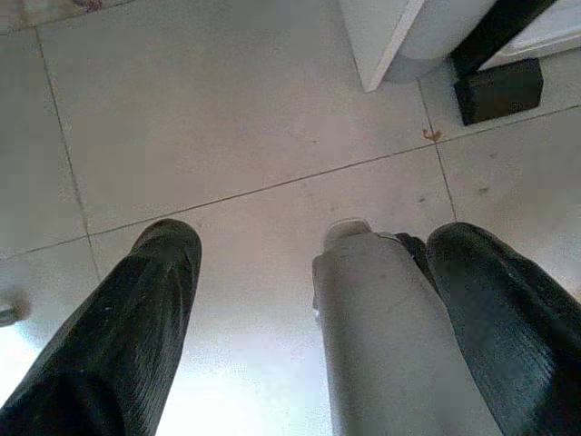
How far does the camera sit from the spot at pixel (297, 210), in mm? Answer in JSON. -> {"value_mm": 609}
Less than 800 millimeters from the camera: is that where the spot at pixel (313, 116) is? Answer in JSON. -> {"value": true}
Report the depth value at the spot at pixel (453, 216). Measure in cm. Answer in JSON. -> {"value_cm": 60.3}
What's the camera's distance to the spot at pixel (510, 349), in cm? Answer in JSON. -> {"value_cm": 6.8}
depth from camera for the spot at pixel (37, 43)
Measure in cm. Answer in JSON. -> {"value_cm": 62.0}
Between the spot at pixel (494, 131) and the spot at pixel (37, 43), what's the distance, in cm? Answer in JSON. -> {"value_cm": 76.4}
